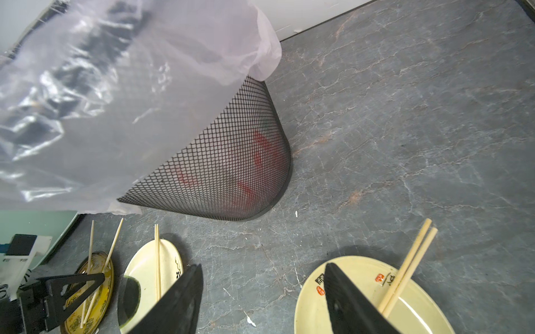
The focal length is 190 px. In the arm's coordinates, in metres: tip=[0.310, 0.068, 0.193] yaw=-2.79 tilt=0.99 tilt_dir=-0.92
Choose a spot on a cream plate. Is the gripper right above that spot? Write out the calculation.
Cream plate: at (136, 303)
Spot straight below the gripper: (317, 269)
Gap right in the picture: about -0.326 m
Gap up in the picture: about -0.055 m
Picture right, in the arm's axes = (cos(yaw), sin(yaw)) = (cos(-2.79), sin(-2.79)) = (-0.939, -0.344)
Picture up, in the arm's axes = (-sin(yaw), cos(yaw)) = (0.344, -0.939)
Move = gap right * picture right + gap up * picture up = -0.326 * (-0.939, -0.344) + (-0.055) * (0.344, -0.939) = (0.287, 0.164) m
Target = tip + move = (0.310, 0.068) + (0.287, 0.164) = (0.597, 0.232) m
Distance to move = sqrt(0.287^2 + 0.164^2) = 0.331 m
Lined up (within 0.02 m)? 0.331 >= 0.02, so no
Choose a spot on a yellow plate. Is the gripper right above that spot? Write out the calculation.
Yellow plate: at (416, 317)
Spot straight below the gripper: (317, 269)
Gap right in the picture: about 0.092 m
Gap up in the picture: about -0.039 m
Picture right, in the arm's axes = (cos(yaw), sin(yaw)) = (cos(-2.79), sin(-2.79)) = (-0.939, -0.344)
Picture up, in the arm's axes = (-sin(yaw), cos(yaw)) = (0.344, -0.939)
Move = gap right * picture right + gap up * picture up = 0.092 * (-0.939, -0.344) + (-0.039) * (0.344, -0.939) = (-0.100, 0.005) m
Target = tip + move = (0.310, 0.068) + (-0.100, 0.005) = (0.210, 0.073) m
Distance to move = sqrt((-0.100)^2 + 0.005^2) = 0.100 m
Lined up (within 0.02 m)? 0.100 >= 0.02, so no
